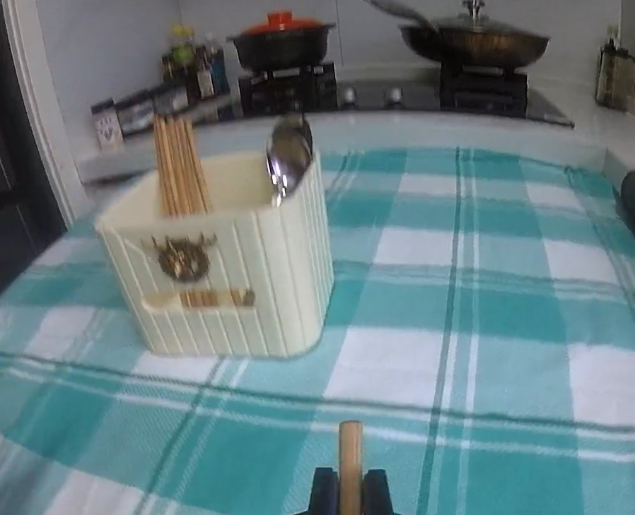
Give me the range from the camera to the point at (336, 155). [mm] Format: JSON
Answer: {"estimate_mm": 710}
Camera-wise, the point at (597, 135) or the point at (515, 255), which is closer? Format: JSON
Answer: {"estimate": "point at (515, 255)"}
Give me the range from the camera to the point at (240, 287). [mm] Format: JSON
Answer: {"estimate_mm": 294}
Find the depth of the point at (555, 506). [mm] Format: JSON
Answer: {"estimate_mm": 189}
